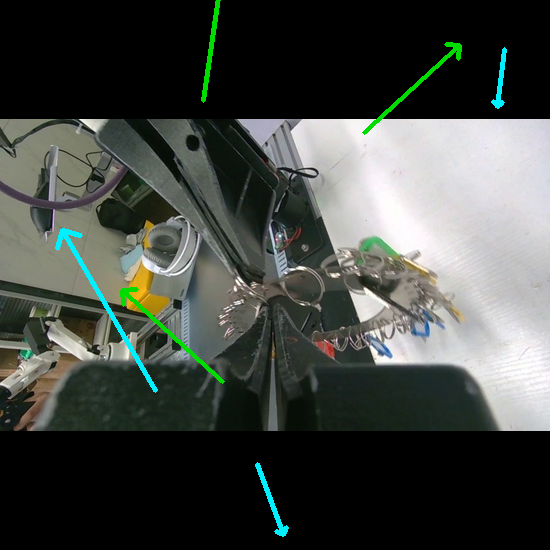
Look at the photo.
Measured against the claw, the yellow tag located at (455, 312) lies right.
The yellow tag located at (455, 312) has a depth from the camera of 31.6 cm.
